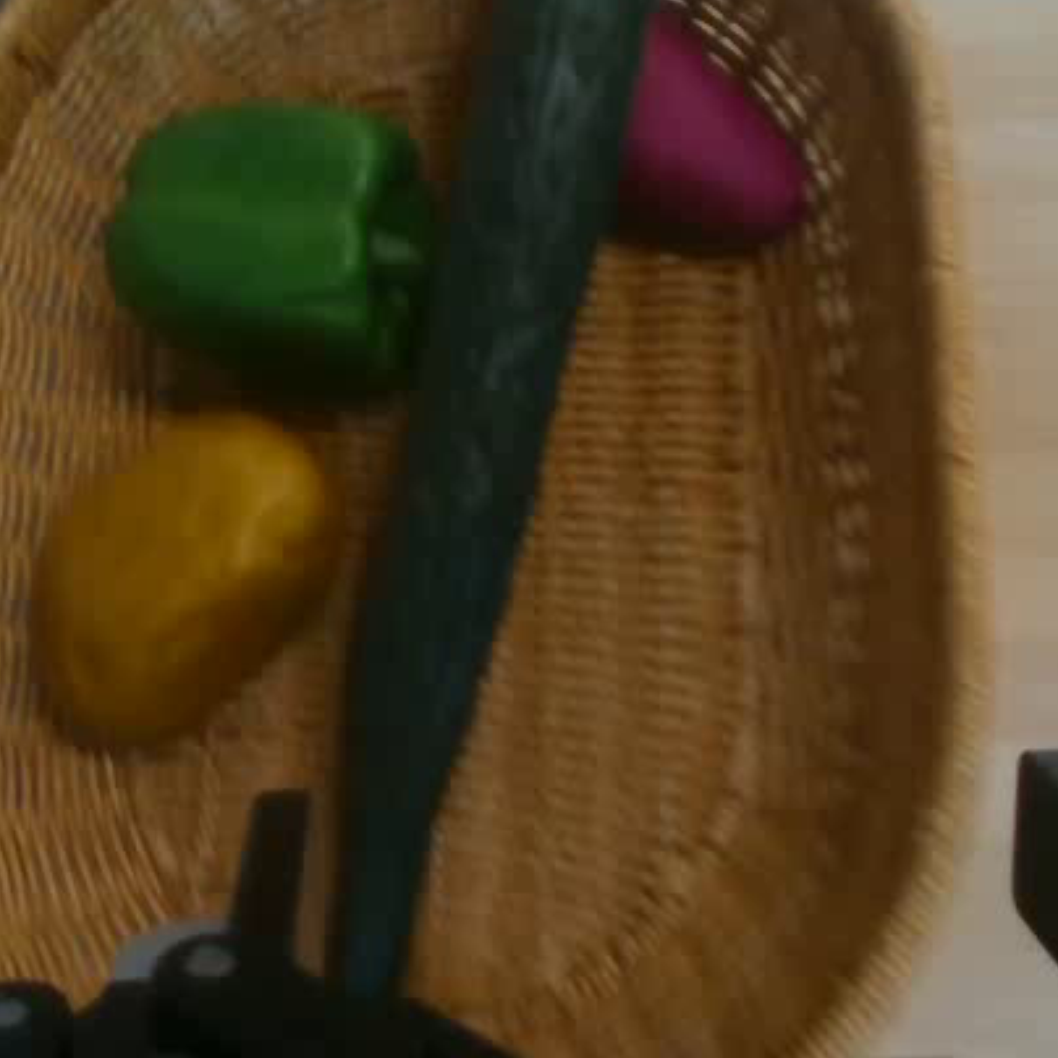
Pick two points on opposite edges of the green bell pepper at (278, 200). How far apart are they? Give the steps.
Physical size ~ 7.0 cm
Edges: (245, 375), (297, 106)
Apparent size = sqrt((297 - 245)**2 + (375 - 106)**2) = 274 px
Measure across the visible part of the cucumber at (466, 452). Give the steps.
Physical size ~ 3.1 cm
Edges: (407, 440), (537, 468)
Apparent size = sqrt((537 - 407)**2 + (468 - 440)**2) = 133 px
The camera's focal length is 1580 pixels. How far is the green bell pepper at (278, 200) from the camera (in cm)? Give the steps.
Distance = focal length * physical size / apparent size = 1580 * 7.0 / 274 = 40.4 cm
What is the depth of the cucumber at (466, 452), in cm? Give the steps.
Distance = focal length * physical size / apparent size = 1580 * 3.1 / 133 = 36.8 cm
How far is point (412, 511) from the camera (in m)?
0.366
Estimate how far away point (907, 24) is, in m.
0.359
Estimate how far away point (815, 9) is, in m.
0.389
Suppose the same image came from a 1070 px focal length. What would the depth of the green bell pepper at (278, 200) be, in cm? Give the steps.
Distance = focal length * physical size / apparent size = 1070 * 7.0 / 274 = 27.3 cm
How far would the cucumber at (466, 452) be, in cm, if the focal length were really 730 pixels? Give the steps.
Distance = focal length * physical size / apparent size = 730 * 3.1 / 133 = 17.0 cm
